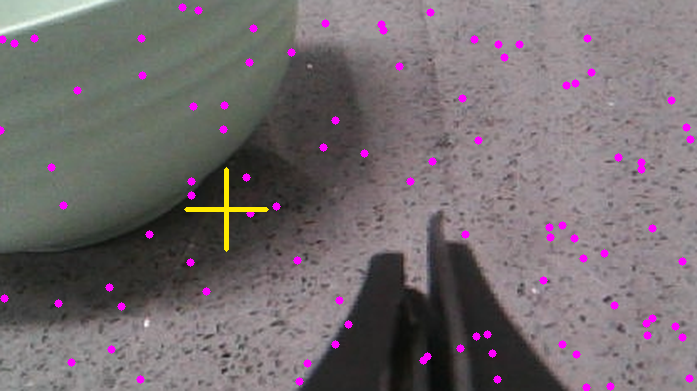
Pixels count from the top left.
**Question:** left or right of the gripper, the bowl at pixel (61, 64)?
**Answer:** left

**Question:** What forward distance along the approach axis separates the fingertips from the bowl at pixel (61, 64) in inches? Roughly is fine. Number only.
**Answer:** 4

